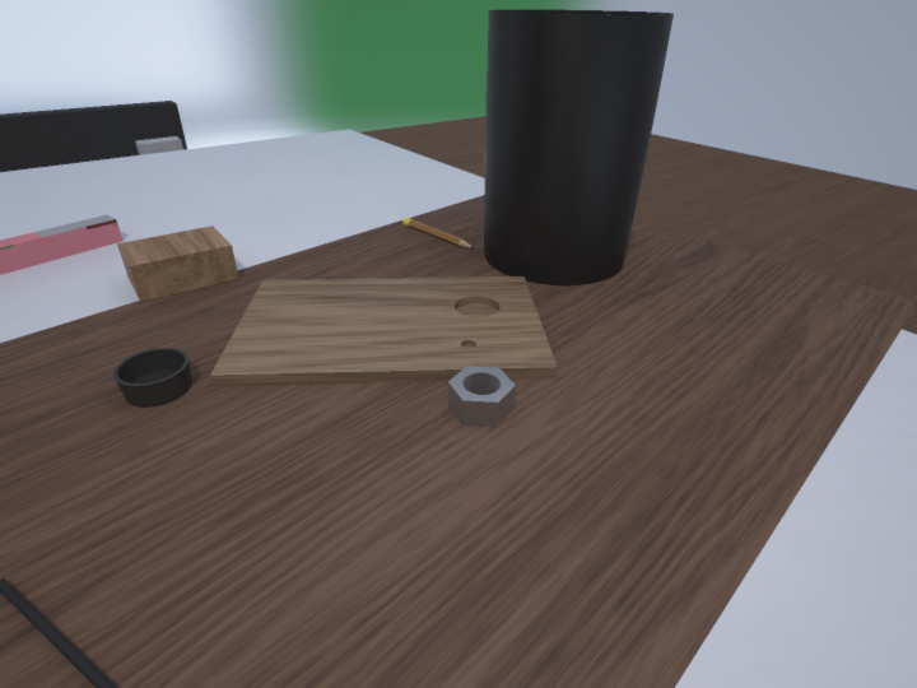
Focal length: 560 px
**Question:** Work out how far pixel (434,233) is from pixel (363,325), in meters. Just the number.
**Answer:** 0.186

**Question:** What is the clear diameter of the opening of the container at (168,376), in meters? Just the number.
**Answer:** 0.035

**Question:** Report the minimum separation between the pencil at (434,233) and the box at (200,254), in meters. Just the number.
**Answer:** 0.172

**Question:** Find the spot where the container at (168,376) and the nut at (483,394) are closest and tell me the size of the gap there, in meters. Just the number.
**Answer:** 0.150

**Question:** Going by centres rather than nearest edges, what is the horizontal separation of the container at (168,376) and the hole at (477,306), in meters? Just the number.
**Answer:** 0.208

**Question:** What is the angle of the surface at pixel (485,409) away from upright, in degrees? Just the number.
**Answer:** 0

